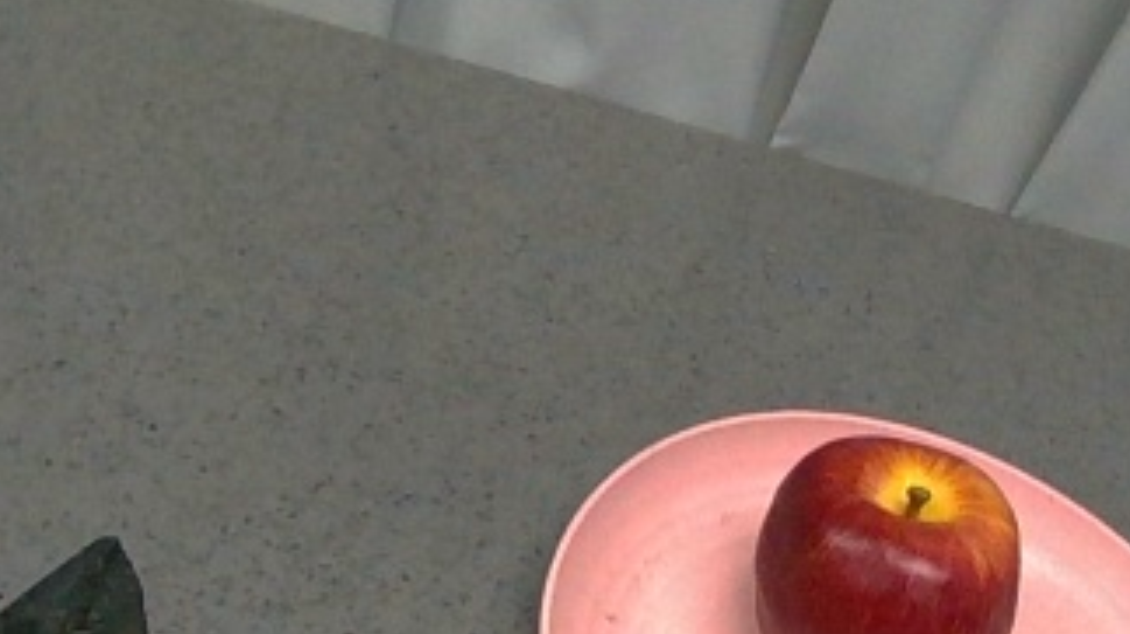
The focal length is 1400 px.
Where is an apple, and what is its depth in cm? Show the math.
Location: (890, 537)
Edges: (757, 577), (1016, 577)
Span in the image = 1016 - 757 = 259 px
Actual span ~ 7.1 cm
Distance = focal length * actual span / span in the image = 1400 * 7.1 / 259 = 38.4 cm
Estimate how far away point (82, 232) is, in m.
0.536
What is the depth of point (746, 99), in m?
0.691
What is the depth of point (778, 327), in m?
0.583
